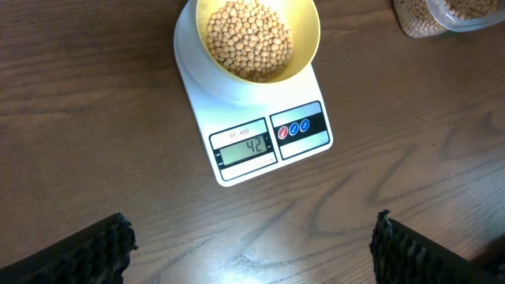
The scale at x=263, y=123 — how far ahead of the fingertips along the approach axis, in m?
0.203 m
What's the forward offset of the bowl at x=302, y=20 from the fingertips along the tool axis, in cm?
22.3 cm
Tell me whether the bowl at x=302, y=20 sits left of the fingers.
nope
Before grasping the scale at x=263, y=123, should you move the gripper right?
yep
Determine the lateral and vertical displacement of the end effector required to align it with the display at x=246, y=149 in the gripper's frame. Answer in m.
0.009 m left and 0.063 m down
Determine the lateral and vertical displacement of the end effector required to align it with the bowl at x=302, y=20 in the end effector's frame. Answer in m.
0.050 m right and 0.069 m up
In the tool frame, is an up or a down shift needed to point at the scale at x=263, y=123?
down
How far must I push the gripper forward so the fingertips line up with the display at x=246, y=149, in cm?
18.6 cm
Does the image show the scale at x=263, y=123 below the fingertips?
nope
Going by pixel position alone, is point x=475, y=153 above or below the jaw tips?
above
